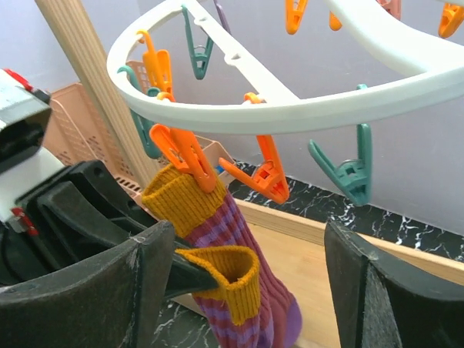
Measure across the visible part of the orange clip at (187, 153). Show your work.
Real size ≈ 2.2 cm
Edge pixels: (174, 165), (199, 144)
Size in the image = √((199 − 174)² + (165 − 144)²) = 33 px
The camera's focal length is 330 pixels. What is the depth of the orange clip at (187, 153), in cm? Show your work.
Depth = focal length × real size ÷ size in the image = 330 × 2.2 ÷ 33 = 22.0 cm
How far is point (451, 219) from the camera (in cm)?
63.8
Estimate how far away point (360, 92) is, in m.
0.146
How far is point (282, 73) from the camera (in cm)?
70.7
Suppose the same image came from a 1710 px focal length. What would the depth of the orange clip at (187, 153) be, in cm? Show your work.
Depth = focal length × real size ÷ size in the image = 1710 × 2.2 ÷ 33 = 114.0 cm
